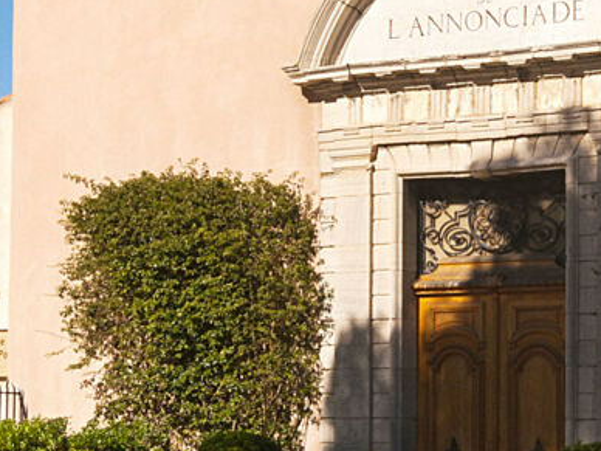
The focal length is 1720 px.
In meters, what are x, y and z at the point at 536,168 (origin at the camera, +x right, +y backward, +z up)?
(1.97, -14.30, 0.48)

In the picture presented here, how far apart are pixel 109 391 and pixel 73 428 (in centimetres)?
66

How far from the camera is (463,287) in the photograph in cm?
1493

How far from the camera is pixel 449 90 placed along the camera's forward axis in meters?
14.9

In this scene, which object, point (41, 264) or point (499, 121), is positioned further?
point (41, 264)

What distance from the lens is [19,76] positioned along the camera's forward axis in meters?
17.7

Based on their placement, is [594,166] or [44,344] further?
[44,344]

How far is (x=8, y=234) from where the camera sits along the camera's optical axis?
60.4 ft

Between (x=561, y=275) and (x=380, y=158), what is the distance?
1983 millimetres

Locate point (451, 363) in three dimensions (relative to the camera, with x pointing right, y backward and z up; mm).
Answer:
(1319, -14977, -1204)

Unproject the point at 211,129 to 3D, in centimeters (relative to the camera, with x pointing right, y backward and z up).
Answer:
(-83, -1634, 90)

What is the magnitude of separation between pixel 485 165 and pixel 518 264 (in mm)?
908

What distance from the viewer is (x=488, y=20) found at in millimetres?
14730

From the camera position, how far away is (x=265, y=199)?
15703mm

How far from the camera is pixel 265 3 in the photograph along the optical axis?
53.2 feet

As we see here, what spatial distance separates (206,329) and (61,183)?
8.16ft

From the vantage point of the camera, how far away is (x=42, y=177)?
56.7 feet

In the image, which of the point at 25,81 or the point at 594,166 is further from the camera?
the point at 25,81

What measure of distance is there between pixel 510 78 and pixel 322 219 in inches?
86.9

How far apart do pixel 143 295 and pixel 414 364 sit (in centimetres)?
270

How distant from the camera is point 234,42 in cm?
1637
